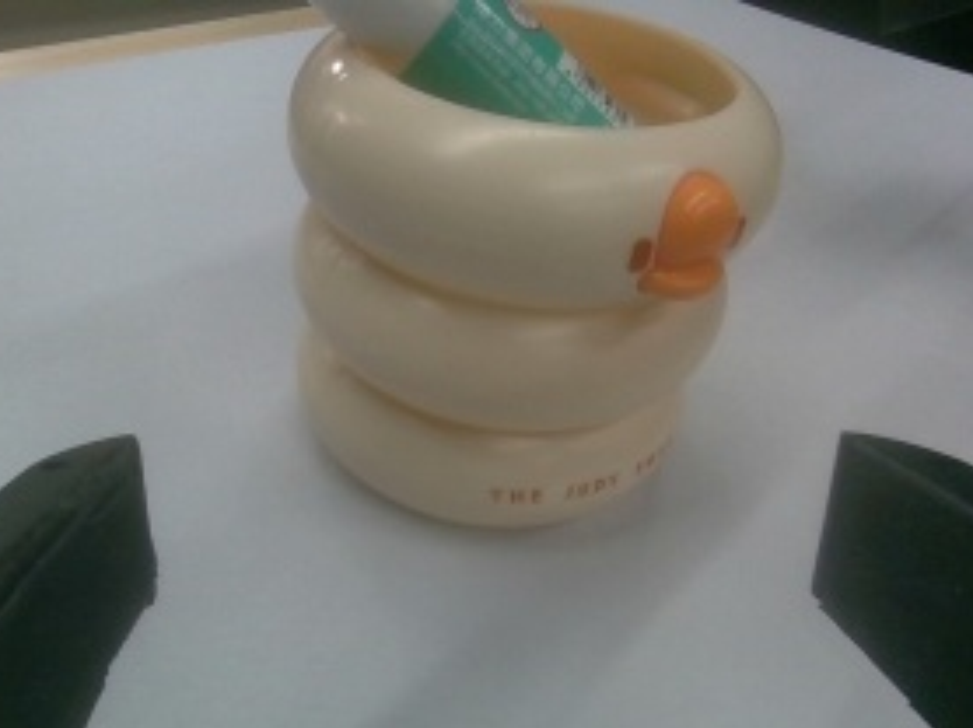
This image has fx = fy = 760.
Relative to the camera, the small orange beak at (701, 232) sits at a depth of 126 mm.
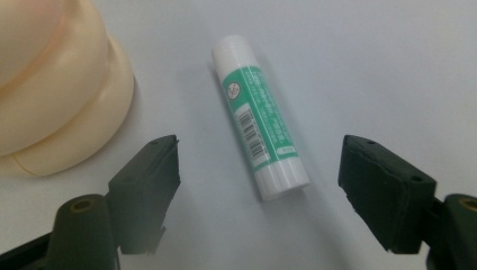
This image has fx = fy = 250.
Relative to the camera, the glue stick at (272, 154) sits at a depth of 119 mm.
